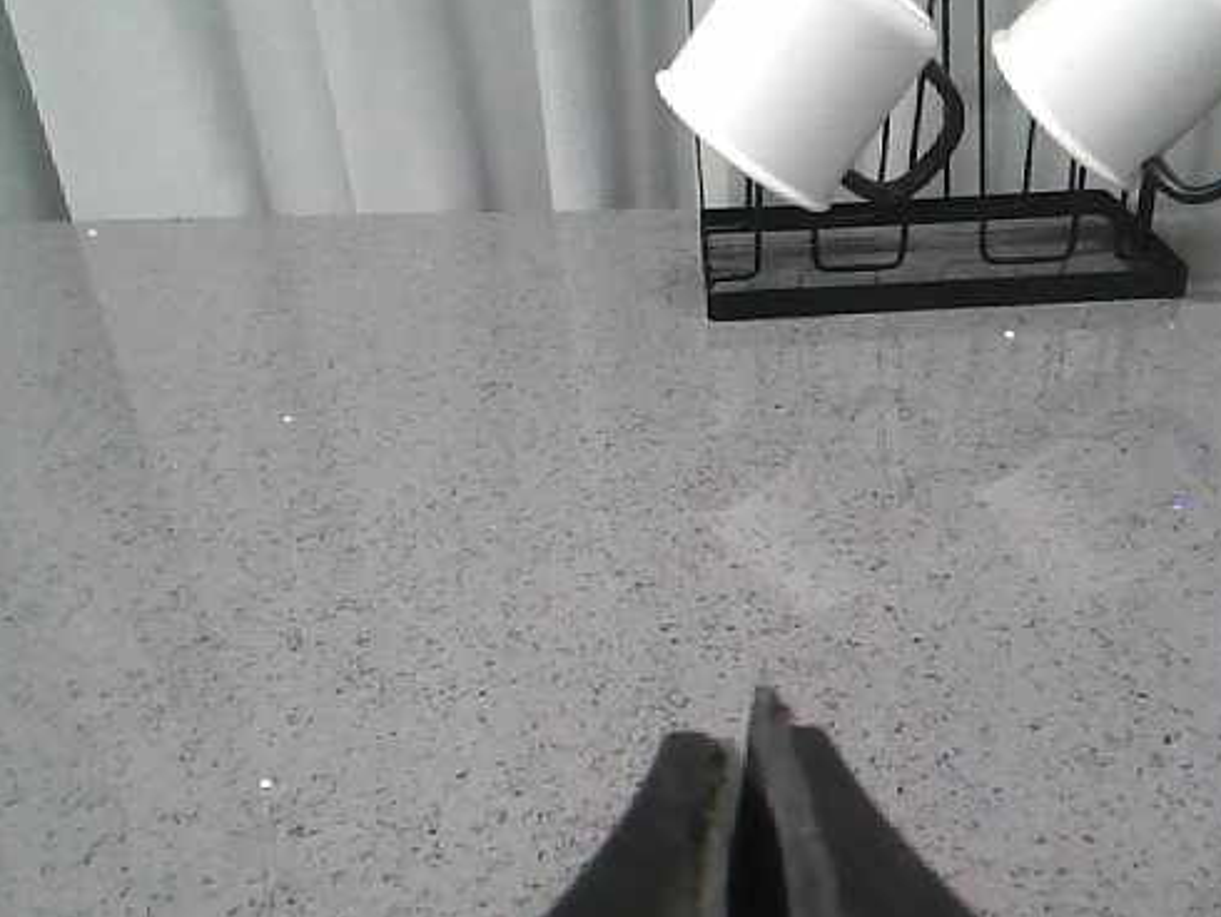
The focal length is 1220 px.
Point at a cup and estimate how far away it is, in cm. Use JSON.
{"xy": [788, 78], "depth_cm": 48.8}
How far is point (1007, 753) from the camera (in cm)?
31.3
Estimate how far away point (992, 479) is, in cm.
43.4
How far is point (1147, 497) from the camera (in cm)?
42.0
